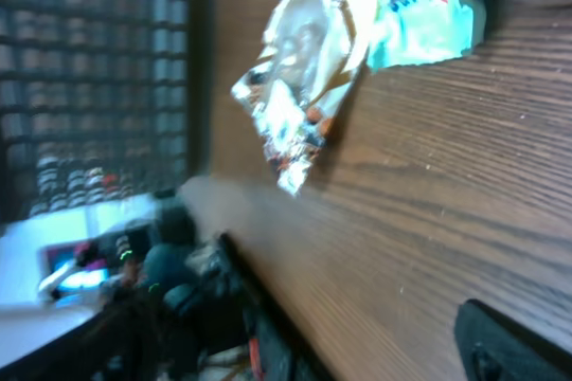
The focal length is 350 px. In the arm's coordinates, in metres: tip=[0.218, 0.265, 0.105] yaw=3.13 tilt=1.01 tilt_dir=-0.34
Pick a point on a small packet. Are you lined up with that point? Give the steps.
Small packet: at (290, 91)
Where the gripper would land if lowered straight down: (518, 244)
Gap right in the picture ≈ -0.157 m
Gap up in the picture ≈ 0.082 m
Picture right, in the arm's axes = (cos(yaw), sin(yaw)) = (cos(3.13), sin(3.13)) = (-1.000, 0.012)
Picture up, in the arm's axes = (-sin(yaw), cos(yaw)) = (-0.012, -1.000)
Move = gap right · picture right + gap up · picture up = -0.157 · (-1.000, 0.012) + 0.082 · (-0.012, -1.000) = (0.156, -0.084) m
Goal = tip + move = (0.218, 0.265) + (0.156, -0.084) = (0.374, 0.181) m
Length of the move = √(0.156² + (-0.084)²) = 0.177 m
Lined up (within 0.02 m)? 0.177 ≥ 0.02, so no
